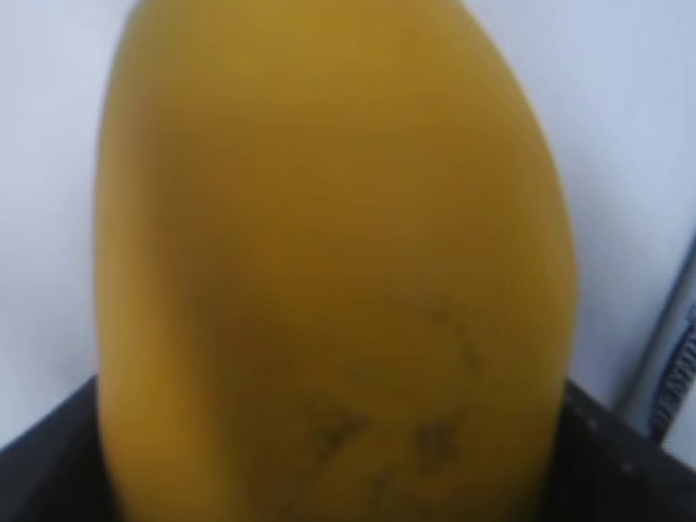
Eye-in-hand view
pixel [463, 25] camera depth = 0.123 meters
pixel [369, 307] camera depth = 0.079 meters
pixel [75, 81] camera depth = 0.131 meters
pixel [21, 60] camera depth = 0.130 meters
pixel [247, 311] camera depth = 0.078 meters
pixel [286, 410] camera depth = 0.078 meters
